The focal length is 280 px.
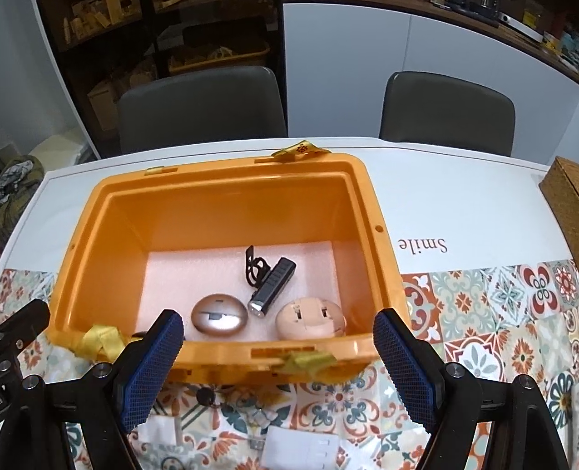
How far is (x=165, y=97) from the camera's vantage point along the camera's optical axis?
51.6 centimetres

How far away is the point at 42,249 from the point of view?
1.273ft

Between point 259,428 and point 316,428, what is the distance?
6.1cm

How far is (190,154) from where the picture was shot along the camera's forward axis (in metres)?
0.516

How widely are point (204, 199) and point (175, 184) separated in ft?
0.118

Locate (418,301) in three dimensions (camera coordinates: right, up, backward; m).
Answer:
(0.170, -0.087, -0.332)

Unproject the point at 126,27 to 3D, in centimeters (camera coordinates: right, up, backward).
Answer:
(-79.9, 104.6, -92.7)

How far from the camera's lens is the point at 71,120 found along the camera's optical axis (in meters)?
1.141

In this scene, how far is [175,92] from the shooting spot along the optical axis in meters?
0.515

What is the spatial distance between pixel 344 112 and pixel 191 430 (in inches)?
38.16

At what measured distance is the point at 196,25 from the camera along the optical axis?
93.4 cm

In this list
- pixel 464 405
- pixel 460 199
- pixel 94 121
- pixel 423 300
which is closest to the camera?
pixel 464 405

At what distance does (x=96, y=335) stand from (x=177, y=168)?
18.3 cm

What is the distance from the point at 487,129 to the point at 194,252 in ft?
2.220

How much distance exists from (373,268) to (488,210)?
1.239ft

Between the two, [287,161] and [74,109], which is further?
[74,109]

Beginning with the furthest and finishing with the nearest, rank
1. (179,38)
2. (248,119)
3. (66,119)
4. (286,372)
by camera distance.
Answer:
(66,119) > (179,38) > (248,119) > (286,372)

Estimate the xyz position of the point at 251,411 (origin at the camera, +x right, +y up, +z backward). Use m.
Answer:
(-0.040, -0.192, -0.260)

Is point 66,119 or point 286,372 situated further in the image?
point 66,119

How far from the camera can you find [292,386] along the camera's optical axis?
27.8 centimetres

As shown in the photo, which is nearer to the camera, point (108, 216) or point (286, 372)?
point (286, 372)

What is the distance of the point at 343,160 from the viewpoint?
0.887 feet

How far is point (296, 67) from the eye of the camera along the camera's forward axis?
29.76 inches
